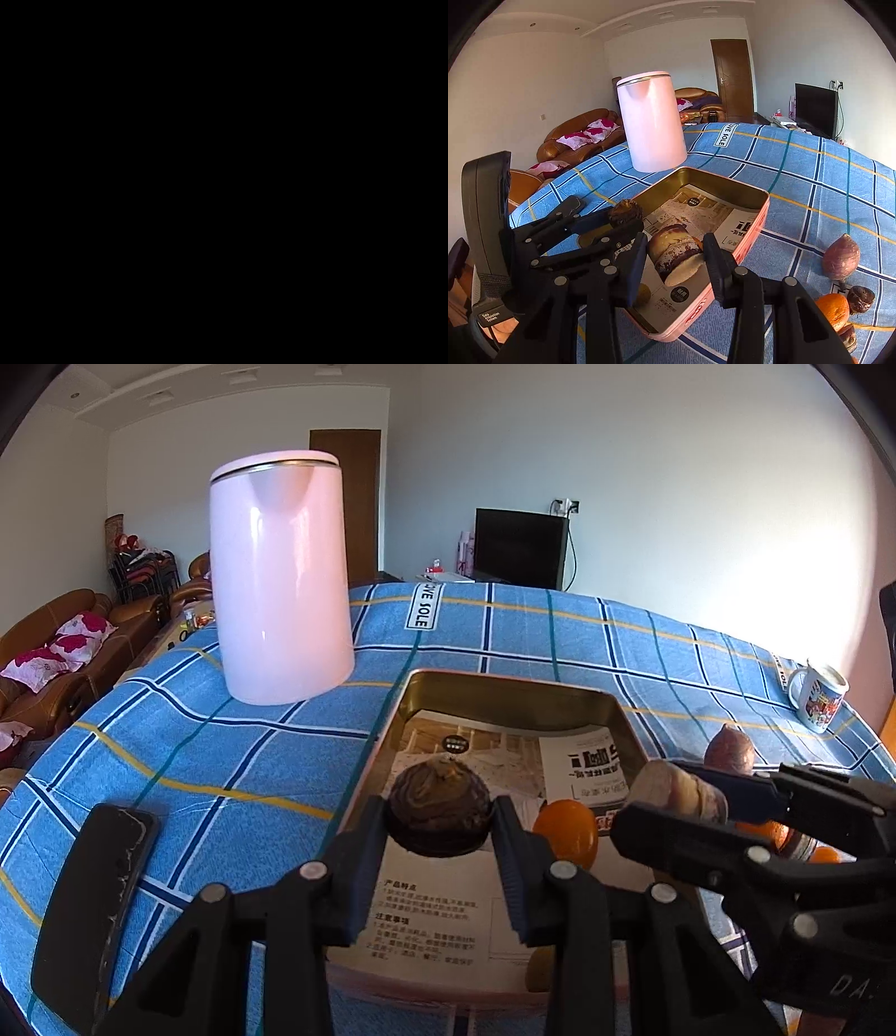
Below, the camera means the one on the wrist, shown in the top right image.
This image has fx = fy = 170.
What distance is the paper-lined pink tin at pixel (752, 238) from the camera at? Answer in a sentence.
Relative to the camera, the paper-lined pink tin at pixel (752, 238) sits at a depth of 163 mm.
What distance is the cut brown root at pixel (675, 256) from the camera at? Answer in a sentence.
Relative to the camera, the cut brown root at pixel (675, 256) sits at a depth of 98 mm.
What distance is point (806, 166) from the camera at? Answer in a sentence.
Relative to the camera, point (806, 166) sits at a depth of 264 mm.
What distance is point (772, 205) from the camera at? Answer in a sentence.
Relative to the camera, point (772, 205) sits at a depth of 227 mm.
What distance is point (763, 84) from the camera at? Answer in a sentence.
Relative to the camera, point (763, 84) sits at a depth of 2695 mm.
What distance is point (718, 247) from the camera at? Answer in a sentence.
Relative to the camera, point (718, 247) sits at a depth of 97 mm.
